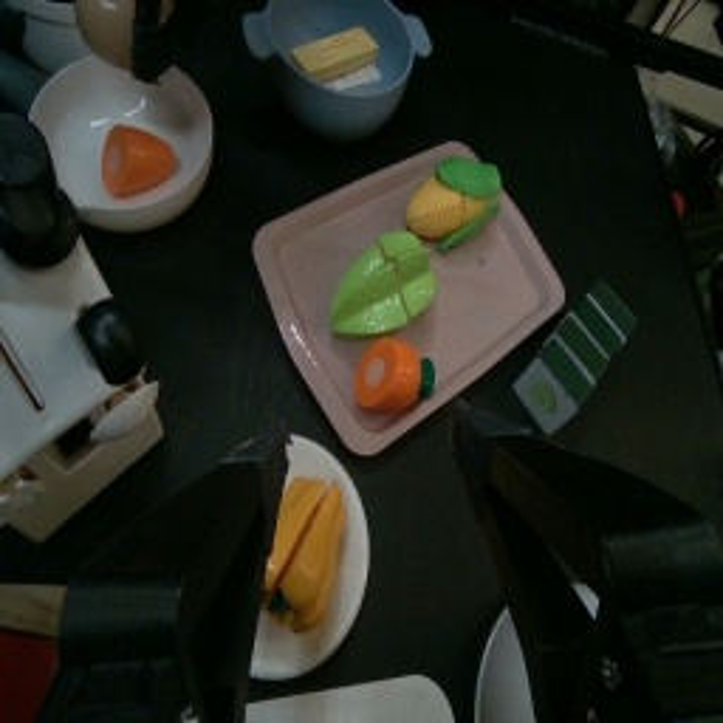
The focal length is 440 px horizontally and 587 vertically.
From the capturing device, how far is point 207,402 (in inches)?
12.29

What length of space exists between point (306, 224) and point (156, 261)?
0.120 m

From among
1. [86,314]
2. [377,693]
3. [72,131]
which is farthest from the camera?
[72,131]

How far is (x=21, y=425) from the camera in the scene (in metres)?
0.187

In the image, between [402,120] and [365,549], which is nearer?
[365,549]

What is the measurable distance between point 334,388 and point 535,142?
13.05 inches

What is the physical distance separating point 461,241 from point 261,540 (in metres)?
0.352

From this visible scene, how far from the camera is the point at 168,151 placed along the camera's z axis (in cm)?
34.8

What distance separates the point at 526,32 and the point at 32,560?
646 mm

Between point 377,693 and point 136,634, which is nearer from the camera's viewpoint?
point 136,634

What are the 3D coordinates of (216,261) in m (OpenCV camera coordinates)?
(-0.117, -0.062, 0.353)

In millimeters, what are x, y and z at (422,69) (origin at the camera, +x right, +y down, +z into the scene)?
(66, -247, 490)

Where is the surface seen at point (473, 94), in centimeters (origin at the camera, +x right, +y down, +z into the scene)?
(12.3, -22.7, 49.3)

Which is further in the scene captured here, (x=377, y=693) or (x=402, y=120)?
(x=402, y=120)

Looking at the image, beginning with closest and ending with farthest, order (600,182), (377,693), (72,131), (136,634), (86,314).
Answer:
(136,634) < (86,314) < (377,693) < (72,131) < (600,182)

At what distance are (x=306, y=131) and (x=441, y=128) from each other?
0.474 ft

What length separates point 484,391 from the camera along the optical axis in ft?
1.182

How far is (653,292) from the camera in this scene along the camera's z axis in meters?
0.444

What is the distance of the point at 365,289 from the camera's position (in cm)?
33.5

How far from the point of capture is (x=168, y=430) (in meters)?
0.299

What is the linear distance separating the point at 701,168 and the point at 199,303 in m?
0.683

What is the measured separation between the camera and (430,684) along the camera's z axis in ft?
0.873

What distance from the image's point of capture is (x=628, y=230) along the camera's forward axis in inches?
18.53
